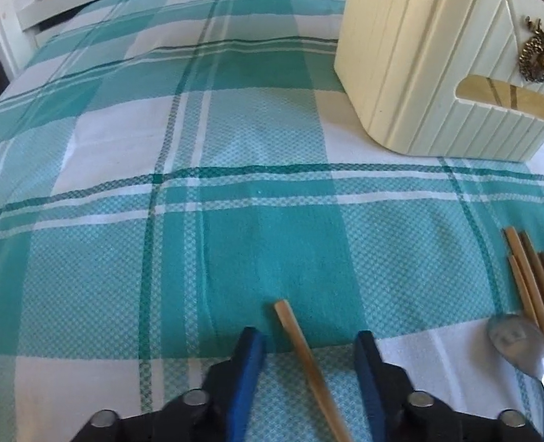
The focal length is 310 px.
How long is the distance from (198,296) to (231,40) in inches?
9.70

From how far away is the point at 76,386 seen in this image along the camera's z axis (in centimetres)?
10.6

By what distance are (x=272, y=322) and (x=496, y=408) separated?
114 millimetres

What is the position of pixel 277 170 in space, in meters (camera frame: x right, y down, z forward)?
(0.003, -0.027, 0.171)

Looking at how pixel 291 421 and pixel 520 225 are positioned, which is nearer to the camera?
pixel 291 421

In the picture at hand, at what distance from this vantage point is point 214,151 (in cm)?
17.9

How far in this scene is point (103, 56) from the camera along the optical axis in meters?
0.268

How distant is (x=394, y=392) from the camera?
7.3 cm

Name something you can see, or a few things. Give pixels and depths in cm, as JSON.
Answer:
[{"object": "bamboo chopstick", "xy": [323, 401], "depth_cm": 10.6}, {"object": "metal spoon", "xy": [518, 339], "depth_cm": 10.7}, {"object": "teal checked cloth", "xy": [206, 227], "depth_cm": 15.1}, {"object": "cream ribbed holder", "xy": [437, 64], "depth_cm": 12.8}]

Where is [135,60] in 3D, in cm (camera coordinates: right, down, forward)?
(-13.2, -15.5, 25.2)

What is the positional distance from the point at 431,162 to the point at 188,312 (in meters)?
0.166

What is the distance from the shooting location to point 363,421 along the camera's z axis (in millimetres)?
102

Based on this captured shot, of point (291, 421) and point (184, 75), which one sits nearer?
point (291, 421)

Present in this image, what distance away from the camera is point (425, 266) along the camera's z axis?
14.0 centimetres

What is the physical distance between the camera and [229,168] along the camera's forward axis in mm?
173

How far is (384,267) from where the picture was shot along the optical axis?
140 mm

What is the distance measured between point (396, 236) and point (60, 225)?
0.183 m

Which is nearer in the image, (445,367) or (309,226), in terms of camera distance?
(445,367)
